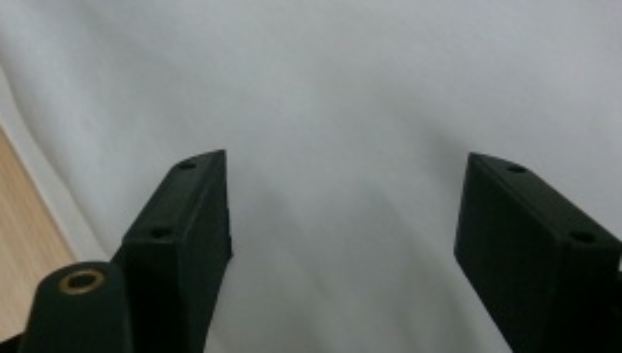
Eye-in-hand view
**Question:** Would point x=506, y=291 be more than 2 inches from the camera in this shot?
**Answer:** Yes

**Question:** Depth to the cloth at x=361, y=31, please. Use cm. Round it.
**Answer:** About 15 centimetres.

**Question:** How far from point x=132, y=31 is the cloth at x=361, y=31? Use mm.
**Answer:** Best guess: 66 millimetres.

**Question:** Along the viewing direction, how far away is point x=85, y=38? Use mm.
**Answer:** About 136 millimetres.

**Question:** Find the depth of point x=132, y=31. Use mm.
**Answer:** Somewhere near 142 millimetres.

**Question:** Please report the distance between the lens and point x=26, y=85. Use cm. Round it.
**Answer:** 12 centimetres.

